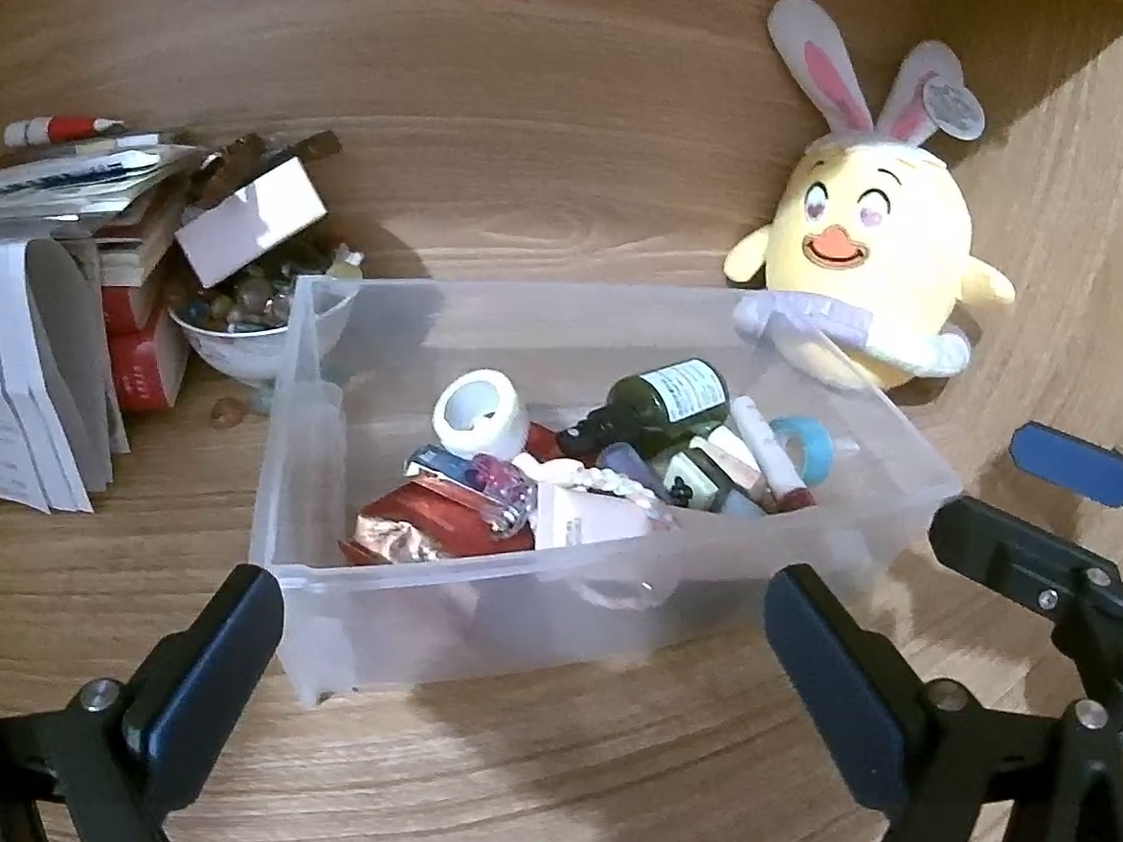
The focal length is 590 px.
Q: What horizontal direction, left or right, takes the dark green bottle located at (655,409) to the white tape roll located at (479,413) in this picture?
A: left
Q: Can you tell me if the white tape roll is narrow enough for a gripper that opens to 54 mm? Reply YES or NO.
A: YES
